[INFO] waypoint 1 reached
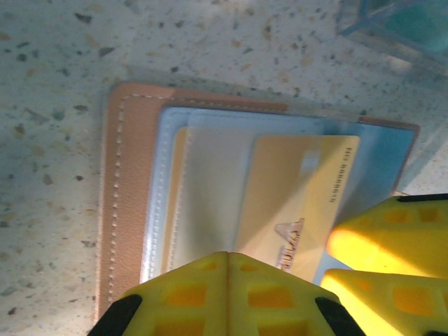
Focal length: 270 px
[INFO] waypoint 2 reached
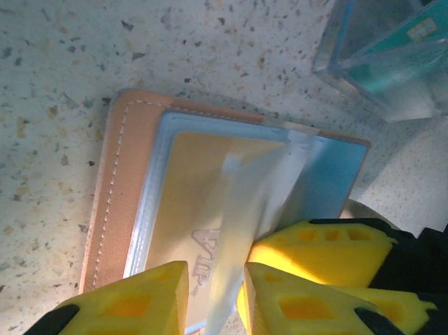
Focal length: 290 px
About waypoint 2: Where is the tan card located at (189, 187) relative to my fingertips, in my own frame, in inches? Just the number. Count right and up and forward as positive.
-0.4, 0.9, 0.7
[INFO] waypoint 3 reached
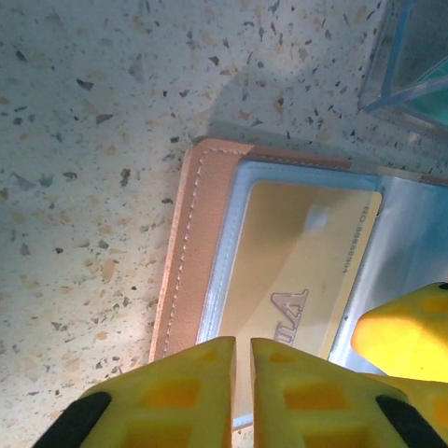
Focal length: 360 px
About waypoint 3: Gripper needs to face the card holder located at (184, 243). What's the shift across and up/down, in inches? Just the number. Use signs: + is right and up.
-0.6, 1.0
